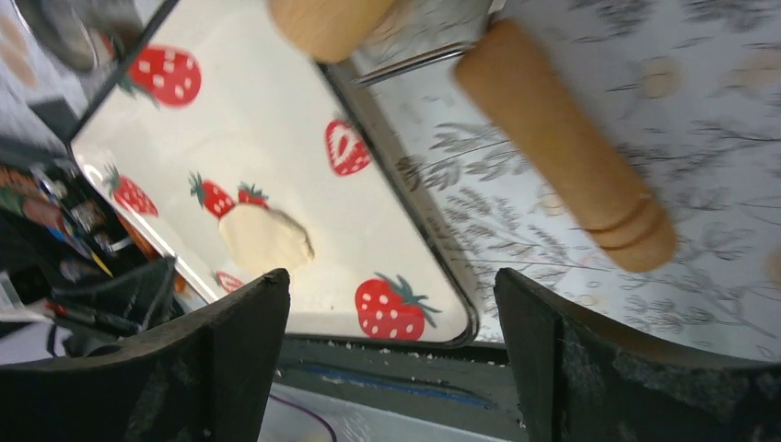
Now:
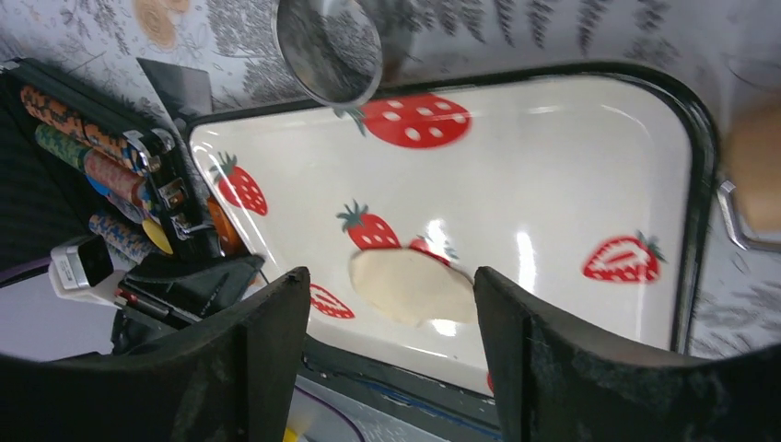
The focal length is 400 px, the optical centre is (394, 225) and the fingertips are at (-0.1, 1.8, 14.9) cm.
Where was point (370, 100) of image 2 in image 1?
[128, 69]
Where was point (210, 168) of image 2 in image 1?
[102, 183]
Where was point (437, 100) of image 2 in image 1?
[163, 49]
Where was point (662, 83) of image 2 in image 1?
out of view
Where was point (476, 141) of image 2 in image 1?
[210, 78]
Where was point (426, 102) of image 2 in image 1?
[161, 54]
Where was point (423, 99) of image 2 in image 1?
[155, 52]
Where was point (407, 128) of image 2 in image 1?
[174, 88]
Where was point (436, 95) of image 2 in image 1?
[154, 43]
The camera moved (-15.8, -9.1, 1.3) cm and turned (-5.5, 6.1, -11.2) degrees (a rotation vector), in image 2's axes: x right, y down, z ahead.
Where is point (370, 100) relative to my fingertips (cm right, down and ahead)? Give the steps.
Same point in image 1: (128, 69)
Lens distortion: small
With the camera's turn undone = (128, 69) rotated by (5.5, -6.1, 11.2) degrees = (91, -53)
Parallax in x = 91 - 370 = -279 px
Pixels from centre = 91 - 394 = -303 px
Depth = (focal length * move right - pixels from centre * move ahead) / parallax = (400 * (-15.8) - (-303) * 1.3) / (-279) = (-6320 - (-393.9)) / (-279) = -5926.1 / (-279) = 21.2 cm
Right of the camera = (x - centre x) * depth / focal length = (370 - 394) * 21.2 / 400 = -1.3 cm
Down from the camera = (y - centre y) * depth / focal length = (100 - 225) * 21.2 / 400 = -6.6 cm
From the fingertips = (right, down, depth) - fingertips = (-1.3, -6.6, 21.2) - (-0.1, 1.8, 14.9) = (-1.2, -8.4, 6.3) cm
Between the fingers? no
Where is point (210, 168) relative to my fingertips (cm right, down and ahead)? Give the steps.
Same point in image 1: (102, 183)
Lens distortion: small
With the camera's turn undone = (102, 183) rotated by (5.5, -6.1, 11.2) degrees = (43, 71)
Parallax in x = 43 - 210 = -167 px
Pixels from centre = 43 - 394 = -351 px
Depth = (focal length * move right - pixels from centre * move ahead) / parallax = (400 * (-15.8) - (-351) * 1.3) / (-167) = (-6320 - (-456.3)) / (-167) = -5863.7 / (-167) = 35.1 cm
Right of the camera: about -16.3 cm
Down from the camera: about -5.0 cm
From the fingertips = (right, down, depth) - fingertips = (-16.3, -5.0, 35.1) - (-0.1, 1.8, 14.9) = (-16.2, -6.8, 20.2) cm
Between the fingers? no
